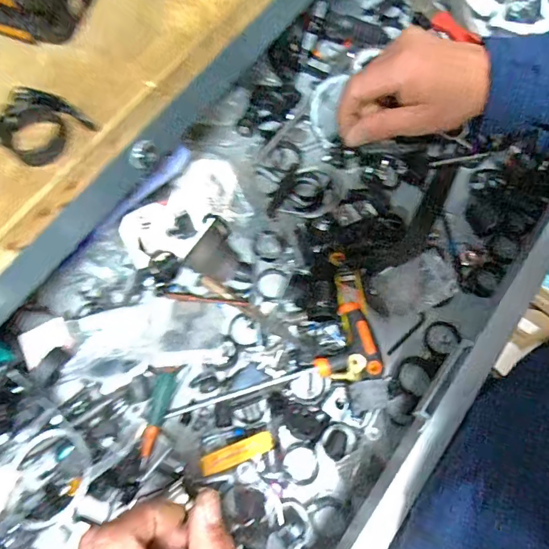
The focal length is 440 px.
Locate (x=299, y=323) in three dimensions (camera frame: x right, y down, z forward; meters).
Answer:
(0.024, 0.048, 0.423)

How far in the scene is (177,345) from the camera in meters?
0.40

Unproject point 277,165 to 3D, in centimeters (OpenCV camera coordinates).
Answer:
(0.4, -11.9, 48.0)

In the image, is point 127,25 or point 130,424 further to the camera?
point 130,424

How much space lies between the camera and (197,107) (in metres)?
0.49

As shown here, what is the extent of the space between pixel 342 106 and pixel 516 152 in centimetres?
19.0

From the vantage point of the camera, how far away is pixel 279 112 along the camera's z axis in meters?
0.50

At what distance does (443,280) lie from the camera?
0.42m

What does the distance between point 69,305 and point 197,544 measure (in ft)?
0.93

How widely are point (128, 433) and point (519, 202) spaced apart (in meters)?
0.44

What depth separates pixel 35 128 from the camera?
0.991ft

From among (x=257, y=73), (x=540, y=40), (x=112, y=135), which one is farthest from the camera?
(x=257, y=73)

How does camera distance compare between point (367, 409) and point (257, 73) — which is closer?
point (367, 409)

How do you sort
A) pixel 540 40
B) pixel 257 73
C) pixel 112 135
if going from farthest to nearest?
1. pixel 257 73
2. pixel 540 40
3. pixel 112 135

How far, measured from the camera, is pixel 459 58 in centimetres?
35.7

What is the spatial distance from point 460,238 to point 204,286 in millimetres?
270

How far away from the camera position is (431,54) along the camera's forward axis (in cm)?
35.0

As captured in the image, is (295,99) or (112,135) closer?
(112,135)

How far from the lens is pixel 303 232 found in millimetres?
454

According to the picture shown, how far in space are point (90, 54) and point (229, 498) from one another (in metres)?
0.38

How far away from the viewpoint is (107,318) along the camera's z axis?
415 millimetres

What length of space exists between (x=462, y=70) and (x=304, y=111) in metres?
0.19

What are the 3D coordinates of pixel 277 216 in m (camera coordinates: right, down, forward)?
(0.003, -0.061, 0.465)
